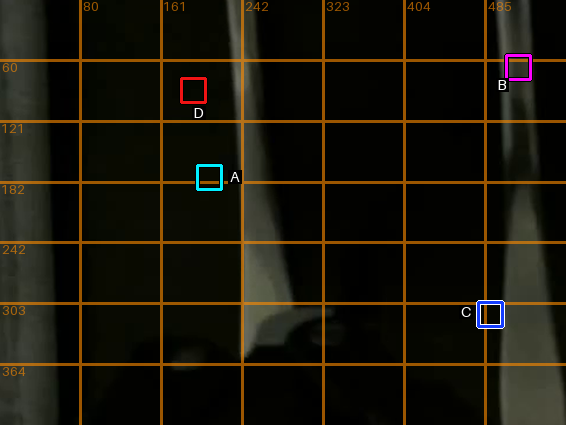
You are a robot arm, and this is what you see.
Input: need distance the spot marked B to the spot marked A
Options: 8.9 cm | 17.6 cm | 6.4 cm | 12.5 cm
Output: 6.4 cm
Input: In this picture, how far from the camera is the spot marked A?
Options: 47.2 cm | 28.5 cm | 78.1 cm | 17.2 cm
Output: 17.2 cm
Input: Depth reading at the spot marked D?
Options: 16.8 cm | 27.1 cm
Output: 16.8 cm
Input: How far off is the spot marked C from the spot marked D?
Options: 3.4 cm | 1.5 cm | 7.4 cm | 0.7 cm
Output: 7.4 cm
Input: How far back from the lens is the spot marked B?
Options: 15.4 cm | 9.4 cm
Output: 15.4 cm
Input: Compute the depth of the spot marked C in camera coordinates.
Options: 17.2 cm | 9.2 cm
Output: 17.2 cm
